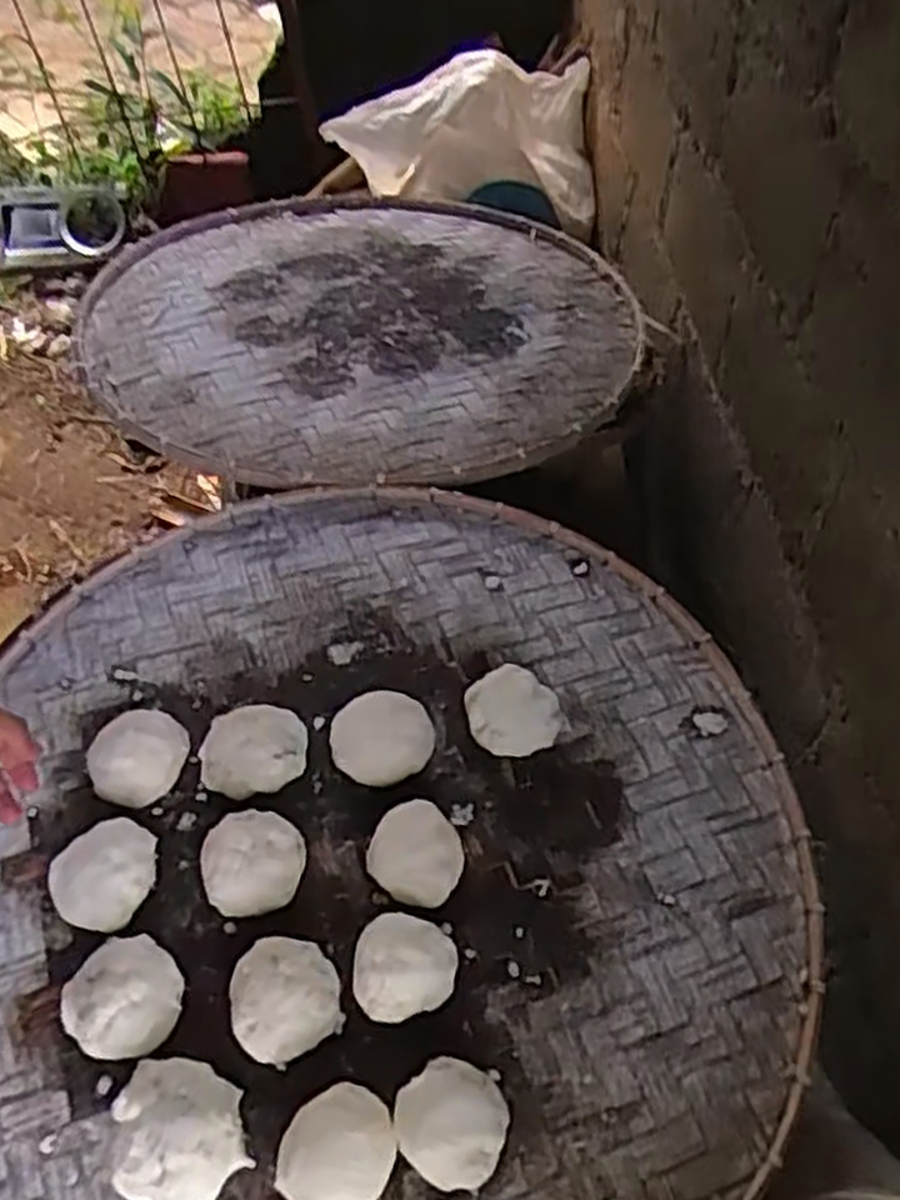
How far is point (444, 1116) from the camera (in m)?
0.594
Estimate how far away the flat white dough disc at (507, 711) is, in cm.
79.8
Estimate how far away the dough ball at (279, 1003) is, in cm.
64.6
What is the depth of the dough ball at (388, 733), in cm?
77.8
